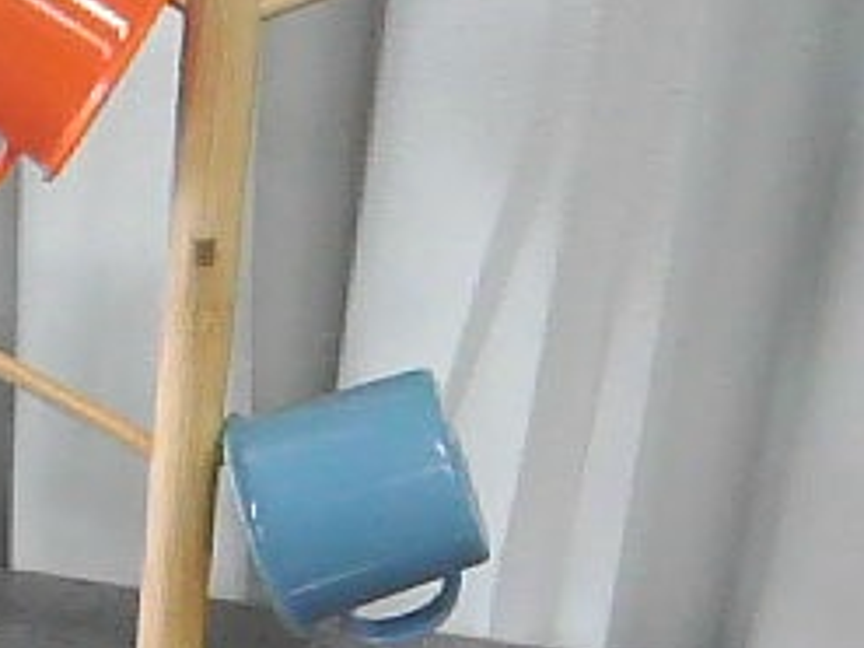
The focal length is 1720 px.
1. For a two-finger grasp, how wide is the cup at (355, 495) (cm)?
Roughly 7.0 cm.
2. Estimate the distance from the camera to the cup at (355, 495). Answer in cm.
Around 52.5 cm.
